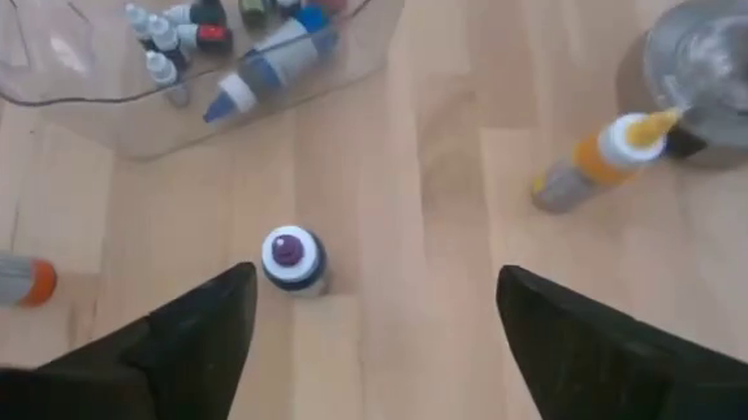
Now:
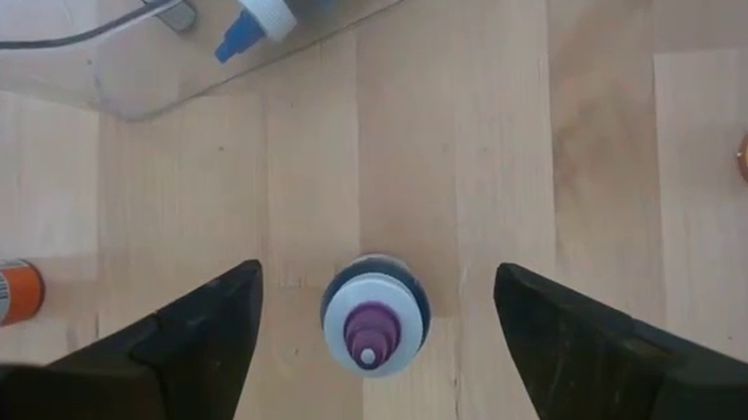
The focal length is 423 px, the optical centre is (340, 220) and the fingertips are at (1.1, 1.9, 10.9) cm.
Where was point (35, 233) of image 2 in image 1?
[54, 238]
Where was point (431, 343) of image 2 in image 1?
[341, 314]
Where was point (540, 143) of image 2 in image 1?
[412, 182]
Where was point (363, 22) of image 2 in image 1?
[300, 104]
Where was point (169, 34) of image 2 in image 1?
[170, 107]
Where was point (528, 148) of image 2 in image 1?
[406, 184]
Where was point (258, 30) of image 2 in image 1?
[232, 103]
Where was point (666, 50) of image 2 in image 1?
[488, 126]
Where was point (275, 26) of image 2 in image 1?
[243, 102]
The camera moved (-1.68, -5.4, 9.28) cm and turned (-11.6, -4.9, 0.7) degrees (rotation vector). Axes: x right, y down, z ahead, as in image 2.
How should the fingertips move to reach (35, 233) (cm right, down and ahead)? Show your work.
Same point in image 1: (54, 238)
Lens distortion: small
With the camera's turn undone = (54, 238) rotated by (11.6, 4.9, -0.7) degrees = (101, 156)
Shift in y = 156 − 233 = -77 px
Pixels from centre = 156 − 220 = -64 px
Depth = (focal length × move down − pixels from centre × move ahead) ÷ shift = (423 × (-5.4) − (-64) × 9.28) ÷ (-77) = (-2284.2 − (-593.92)) ÷ (-77) = -1690.28 ÷ (-77) = 22.0 cm
Right of the camera ≈ -16.1 cm
Down from the camera ≈ 0.7 cm
From the fingertips = (right, down, depth) − fingertips = (-16.1, 0.7, 22.0) − (1.1, 1.9, 10.9) = (-17.2, -1.2, 11.1) cm
Between the fingers? no
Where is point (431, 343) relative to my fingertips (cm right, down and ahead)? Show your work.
Same point in image 1: (341, 314)
Lens distortion: small
With the camera's turn undone = (341, 314) rotated by (11.6, 4.9, -0.7) degrees = (378, 227)
Shift in y = 227 − 343 = -116 px
Pixels from centre = 227 − 220 = 7 px
Depth = (focal length × move down − pixels from centre × move ahead) ÷ shift = (423 × (-5.4) − 7 × 9.28) ÷ (-116) = (-2284.2 − 64.96) ÷ (-116) = -2349.16 ÷ (-116) = 20.3 cm
Right of the camera = (x − centre x) × depth ÷ focal length = (431 − 340) × 20.3 ÷ 423 = 4.4 cm
Down from the camera = (y − centre y) × depth ÷ focal length = (343 − 220) × 20.3 ÷ 423 = 5.9 cm
From the fingertips = (right, down, depth) − fingertips = (4.4, 5.9, 20.3) − (1.1, 1.9, 10.9) = (3.3, 4.0, 9.4) cm
Between the fingers? no
